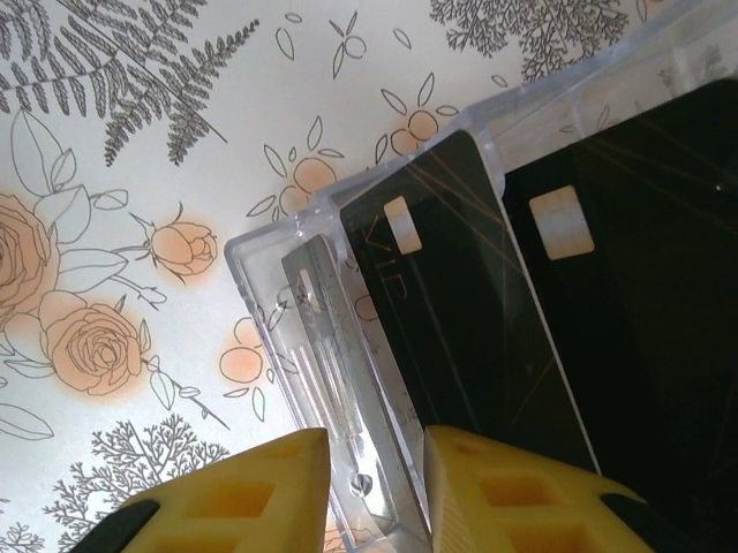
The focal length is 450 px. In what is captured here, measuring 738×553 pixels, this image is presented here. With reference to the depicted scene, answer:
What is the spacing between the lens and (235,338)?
0.136m

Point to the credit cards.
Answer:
[461,324]

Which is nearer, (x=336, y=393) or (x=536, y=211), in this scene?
(x=536, y=211)

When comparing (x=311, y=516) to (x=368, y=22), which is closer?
(x=311, y=516)

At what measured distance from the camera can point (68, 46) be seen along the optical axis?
5.11 inches

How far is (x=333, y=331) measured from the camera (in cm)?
13.8

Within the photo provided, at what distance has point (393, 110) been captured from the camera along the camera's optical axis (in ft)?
0.455

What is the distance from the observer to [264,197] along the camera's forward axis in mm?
136

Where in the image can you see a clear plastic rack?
[336,334]

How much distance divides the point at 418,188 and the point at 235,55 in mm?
89

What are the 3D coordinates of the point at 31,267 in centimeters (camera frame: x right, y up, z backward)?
(-10.0, 0.2, -13.0)

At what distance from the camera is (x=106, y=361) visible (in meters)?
0.133

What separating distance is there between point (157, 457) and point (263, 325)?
5.1 cm

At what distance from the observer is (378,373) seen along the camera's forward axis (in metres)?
0.138

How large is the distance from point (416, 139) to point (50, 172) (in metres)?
0.109

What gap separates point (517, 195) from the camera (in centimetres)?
7.1

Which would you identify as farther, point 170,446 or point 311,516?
point 170,446

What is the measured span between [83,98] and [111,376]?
0.270ft

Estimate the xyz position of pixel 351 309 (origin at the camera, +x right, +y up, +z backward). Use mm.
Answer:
(-6, -10, -138)
